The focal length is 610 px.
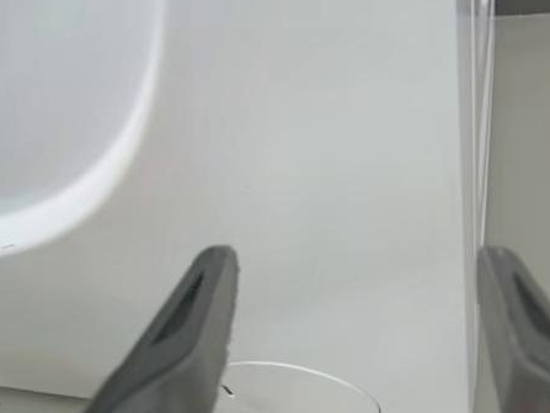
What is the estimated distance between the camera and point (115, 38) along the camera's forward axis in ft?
0.742

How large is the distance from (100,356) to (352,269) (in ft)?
0.763

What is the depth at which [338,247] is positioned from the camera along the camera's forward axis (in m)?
0.258

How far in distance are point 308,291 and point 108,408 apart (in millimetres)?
217

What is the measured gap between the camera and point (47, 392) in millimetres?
524

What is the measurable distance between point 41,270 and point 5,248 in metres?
0.021

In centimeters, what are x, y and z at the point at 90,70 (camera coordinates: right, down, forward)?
(-7.0, -5.2, 24.4)

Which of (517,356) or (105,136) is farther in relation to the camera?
(105,136)

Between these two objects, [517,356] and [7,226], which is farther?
[7,226]

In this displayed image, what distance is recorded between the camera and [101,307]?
36.1 centimetres

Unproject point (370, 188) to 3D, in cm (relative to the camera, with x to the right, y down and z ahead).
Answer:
(3.6, -0.7, 22.5)

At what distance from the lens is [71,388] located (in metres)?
0.504

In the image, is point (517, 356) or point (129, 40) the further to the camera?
point (129, 40)

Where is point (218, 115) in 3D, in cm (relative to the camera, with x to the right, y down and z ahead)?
(-1.9, -3.2, 21.6)

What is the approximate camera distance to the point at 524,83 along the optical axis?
0.685 meters

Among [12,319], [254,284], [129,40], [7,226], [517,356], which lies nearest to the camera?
[517,356]

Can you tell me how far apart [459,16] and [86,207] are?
0.188 m

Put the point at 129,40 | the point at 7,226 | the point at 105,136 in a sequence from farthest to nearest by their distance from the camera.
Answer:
the point at 7,226 > the point at 105,136 > the point at 129,40

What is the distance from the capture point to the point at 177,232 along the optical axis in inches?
10.97

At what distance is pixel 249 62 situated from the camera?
0.636 feet

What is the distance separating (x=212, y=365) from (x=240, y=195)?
0.516 ft

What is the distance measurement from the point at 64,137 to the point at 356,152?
13.8cm

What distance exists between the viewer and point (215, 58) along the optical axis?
0.197m
